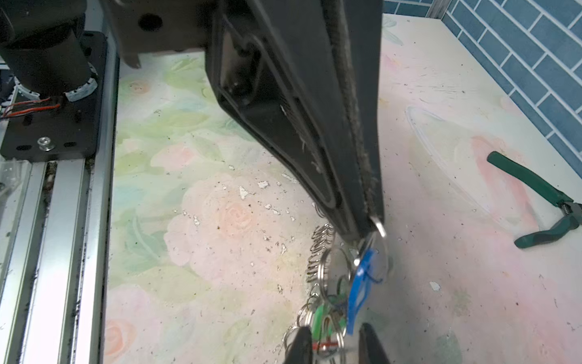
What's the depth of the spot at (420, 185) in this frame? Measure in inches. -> 14 inches
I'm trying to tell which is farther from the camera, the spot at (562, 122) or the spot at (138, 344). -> the spot at (562, 122)
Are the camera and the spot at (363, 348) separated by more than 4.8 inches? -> no
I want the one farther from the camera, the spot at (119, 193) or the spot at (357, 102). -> the spot at (119, 193)
